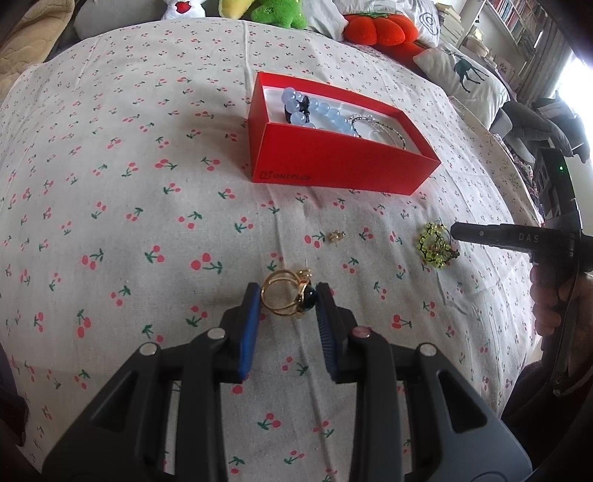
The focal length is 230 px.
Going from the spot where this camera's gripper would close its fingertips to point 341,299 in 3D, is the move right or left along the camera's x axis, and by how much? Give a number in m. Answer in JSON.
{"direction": "right", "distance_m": 0.037}

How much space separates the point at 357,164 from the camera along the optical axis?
17.3cm

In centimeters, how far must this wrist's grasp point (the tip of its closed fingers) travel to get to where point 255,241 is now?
3.9

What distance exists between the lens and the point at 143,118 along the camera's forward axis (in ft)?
0.56

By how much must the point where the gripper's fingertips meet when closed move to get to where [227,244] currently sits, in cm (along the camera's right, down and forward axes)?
(-3.7, -2.8, 1.0)

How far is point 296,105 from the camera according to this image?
0.16 meters

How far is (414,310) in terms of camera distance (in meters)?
0.15

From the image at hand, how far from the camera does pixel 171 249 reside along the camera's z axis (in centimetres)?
12.6

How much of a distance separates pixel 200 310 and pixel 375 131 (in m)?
0.23

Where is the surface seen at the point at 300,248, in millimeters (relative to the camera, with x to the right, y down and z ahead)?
(9, 10, 156)

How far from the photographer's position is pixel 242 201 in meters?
0.16

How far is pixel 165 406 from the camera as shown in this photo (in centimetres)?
5.1

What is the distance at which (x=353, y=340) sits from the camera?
0.241 ft

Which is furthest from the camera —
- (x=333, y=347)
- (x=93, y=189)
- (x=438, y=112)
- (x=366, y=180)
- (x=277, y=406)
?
(x=438, y=112)

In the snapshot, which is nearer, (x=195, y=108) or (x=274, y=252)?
(x=274, y=252)

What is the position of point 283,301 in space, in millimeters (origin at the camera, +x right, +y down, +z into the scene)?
(-2, 40, 131)

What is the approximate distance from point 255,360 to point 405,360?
0.258 ft

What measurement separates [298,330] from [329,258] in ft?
0.19

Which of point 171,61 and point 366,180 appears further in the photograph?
point 171,61

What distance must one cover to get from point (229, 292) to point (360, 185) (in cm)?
14.7

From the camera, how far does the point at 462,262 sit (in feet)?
0.65

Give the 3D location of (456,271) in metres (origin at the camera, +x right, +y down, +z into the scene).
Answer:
(0.178, 0.040, 0.188)

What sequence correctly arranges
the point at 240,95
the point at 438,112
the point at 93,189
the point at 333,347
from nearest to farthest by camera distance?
the point at 333,347
the point at 93,189
the point at 240,95
the point at 438,112

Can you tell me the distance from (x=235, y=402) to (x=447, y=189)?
1.119 feet

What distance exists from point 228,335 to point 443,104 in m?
0.71

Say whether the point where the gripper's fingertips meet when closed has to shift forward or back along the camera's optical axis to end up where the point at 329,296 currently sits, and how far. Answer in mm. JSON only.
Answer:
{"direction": "back", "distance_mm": 26}

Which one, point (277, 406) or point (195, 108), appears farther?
point (195, 108)
